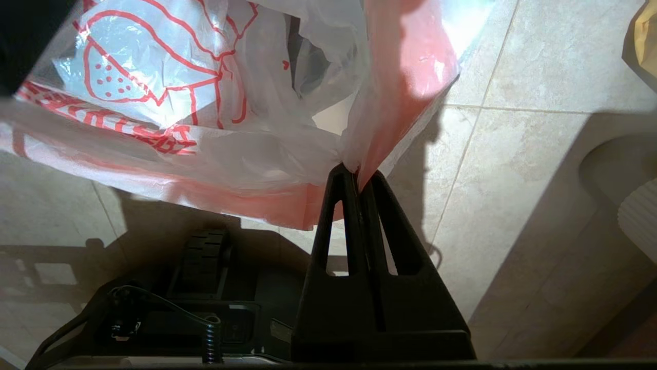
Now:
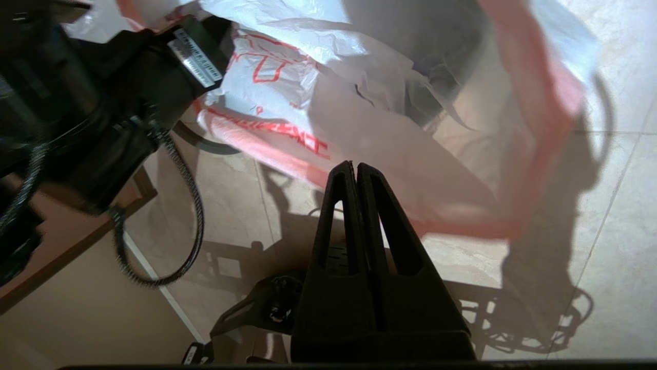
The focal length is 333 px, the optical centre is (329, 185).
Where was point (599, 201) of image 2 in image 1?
[449, 169]
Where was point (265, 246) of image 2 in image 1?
[105, 243]
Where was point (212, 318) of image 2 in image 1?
[39, 340]
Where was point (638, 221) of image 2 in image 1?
[476, 185]
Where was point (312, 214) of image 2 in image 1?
[164, 199]
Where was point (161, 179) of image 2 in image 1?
out of view
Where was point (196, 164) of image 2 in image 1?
out of view
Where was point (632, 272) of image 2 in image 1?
[470, 228]
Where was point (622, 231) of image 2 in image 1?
[465, 194]
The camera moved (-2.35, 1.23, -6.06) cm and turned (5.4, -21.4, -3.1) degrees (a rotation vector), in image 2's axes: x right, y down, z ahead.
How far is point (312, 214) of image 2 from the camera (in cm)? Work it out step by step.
Same point in image 1: (164, 199)
Lens distortion: small
With the camera's turn undone = (164, 199) rotated by (-5.4, 21.4, 3.1) degrees = (298, 223)
Parallax in x = 298 − 312 = -14 px
Pixels from centre = 298 − 329 = -31 px
Depth = (focal length × move right − pixels from centre × move ahead) / parallax = (333 × (-2.35) − (-31) × (-6.06)) / (-14) = (-782.55 − 187.86) / (-14) = -970.41 / (-14) = 69.3 cm
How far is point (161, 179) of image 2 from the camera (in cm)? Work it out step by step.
Same point in image 1: out of view, so can't triangulate
Estimated depth ≈ 78.0 cm
